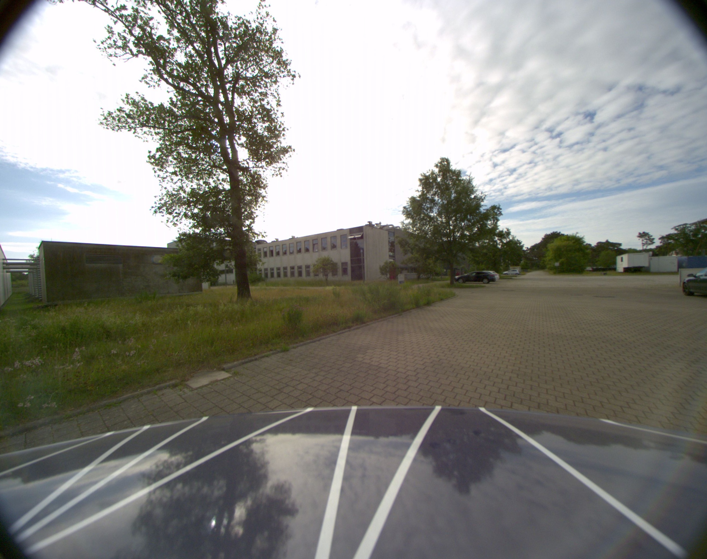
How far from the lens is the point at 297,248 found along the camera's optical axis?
138 ft

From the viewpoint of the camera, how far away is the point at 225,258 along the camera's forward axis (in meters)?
12.2

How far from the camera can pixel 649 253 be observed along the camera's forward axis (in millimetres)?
48424

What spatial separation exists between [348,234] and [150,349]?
30.7 m

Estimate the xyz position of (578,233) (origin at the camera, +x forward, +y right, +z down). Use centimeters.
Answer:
(6440, 5809, -1259)

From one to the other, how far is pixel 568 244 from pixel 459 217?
59.3 meters

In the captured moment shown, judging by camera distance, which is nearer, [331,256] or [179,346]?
[179,346]

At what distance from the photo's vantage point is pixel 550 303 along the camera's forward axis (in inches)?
493

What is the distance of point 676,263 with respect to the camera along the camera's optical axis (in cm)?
4533

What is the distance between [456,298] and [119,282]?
22808mm

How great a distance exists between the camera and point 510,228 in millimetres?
45715

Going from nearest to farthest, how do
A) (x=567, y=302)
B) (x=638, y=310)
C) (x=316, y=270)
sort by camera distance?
(x=638, y=310), (x=567, y=302), (x=316, y=270)

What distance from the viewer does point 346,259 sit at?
117 feet

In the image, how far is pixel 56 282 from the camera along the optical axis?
50.1ft

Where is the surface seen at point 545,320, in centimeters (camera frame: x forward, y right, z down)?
(808, 622, 123)

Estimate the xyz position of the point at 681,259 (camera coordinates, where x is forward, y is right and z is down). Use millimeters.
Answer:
(43860, 57702, -4017)

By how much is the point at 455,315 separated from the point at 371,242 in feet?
85.1

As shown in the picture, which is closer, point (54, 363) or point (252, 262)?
point (54, 363)

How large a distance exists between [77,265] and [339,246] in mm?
26091

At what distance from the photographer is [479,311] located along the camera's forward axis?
10133mm

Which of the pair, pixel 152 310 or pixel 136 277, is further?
pixel 136 277

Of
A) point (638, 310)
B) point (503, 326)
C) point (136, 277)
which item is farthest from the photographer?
point (136, 277)

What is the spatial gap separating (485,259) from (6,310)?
195ft
